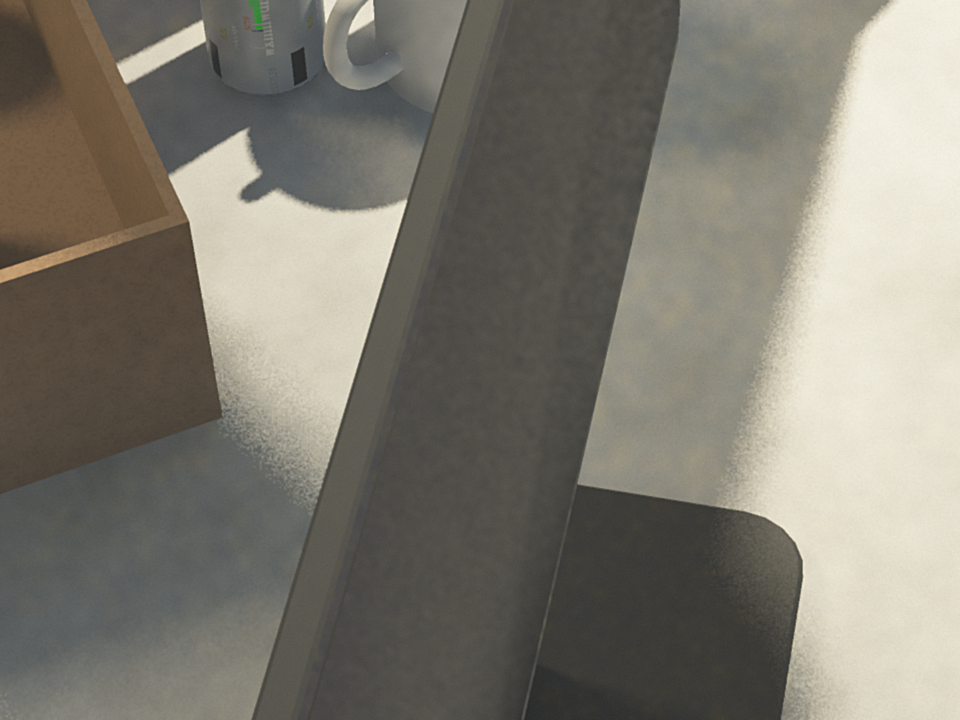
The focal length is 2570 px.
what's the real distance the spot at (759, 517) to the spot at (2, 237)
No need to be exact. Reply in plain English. Best guess: 34 cm.
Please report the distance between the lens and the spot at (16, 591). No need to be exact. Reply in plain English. Roughly 97 cm.
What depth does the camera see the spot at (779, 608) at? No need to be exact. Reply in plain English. Depth: 95 cm.
